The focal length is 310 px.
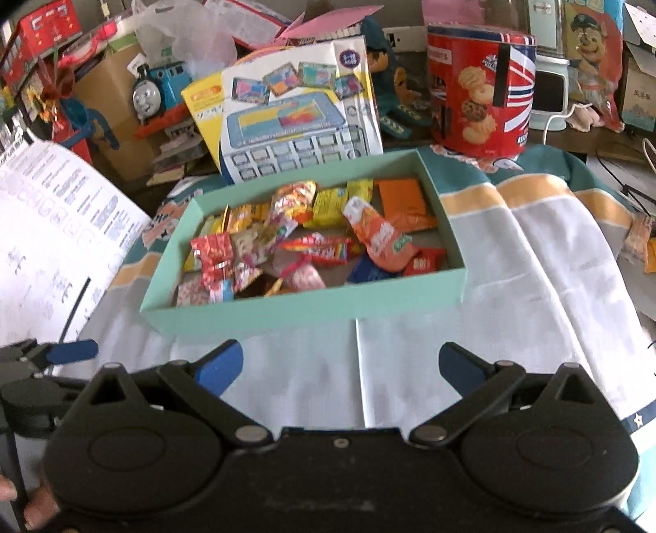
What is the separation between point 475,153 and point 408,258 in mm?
274

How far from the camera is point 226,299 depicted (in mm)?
357

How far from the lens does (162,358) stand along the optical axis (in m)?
0.340

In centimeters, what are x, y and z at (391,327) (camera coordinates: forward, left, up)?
(31.2, -5.3, -6.0)

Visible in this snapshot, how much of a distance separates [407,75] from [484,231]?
2.131 ft

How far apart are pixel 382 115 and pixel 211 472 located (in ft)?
2.041

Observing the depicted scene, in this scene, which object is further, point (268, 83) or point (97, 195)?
point (97, 195)

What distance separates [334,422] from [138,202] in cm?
80.1

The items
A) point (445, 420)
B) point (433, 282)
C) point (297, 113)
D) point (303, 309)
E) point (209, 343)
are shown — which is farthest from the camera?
point (297, 113)

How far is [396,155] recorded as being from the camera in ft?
1.416

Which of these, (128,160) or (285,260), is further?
(128,160)

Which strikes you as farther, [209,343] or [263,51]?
[263,51]

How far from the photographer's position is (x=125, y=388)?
2.40 inches

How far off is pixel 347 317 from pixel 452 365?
0.214m

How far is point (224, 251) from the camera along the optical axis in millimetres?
409

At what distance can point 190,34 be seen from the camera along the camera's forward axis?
1.651 feet

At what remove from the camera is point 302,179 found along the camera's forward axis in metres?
0.461

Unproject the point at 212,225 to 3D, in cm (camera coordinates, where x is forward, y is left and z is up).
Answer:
(46.6, 20.9, 7.4)

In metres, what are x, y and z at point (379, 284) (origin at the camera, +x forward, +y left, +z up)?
(0.280, -0.036, -0.013)

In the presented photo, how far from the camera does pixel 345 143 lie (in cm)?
49.4

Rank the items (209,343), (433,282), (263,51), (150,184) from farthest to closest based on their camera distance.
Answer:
(150,184) → (263,51) → (209,343) → (433,282)

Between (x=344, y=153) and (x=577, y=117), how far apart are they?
22.94 inches

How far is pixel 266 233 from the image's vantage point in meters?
0.397
